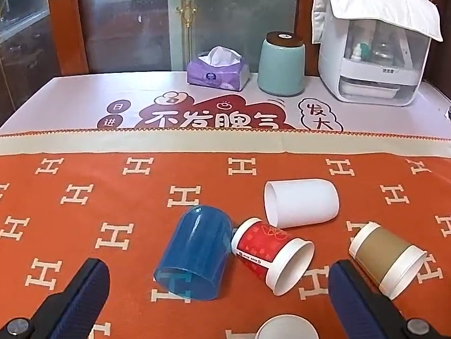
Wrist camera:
Would the horizontal pixel coordinate of the centre be larger than that of the plain white cup @ [294, 203]?
A. no B. yes
A
To back away from the plain white cup @ [294, 203], should the gripper move toward the left or right side of the image?
A. right B. left
B
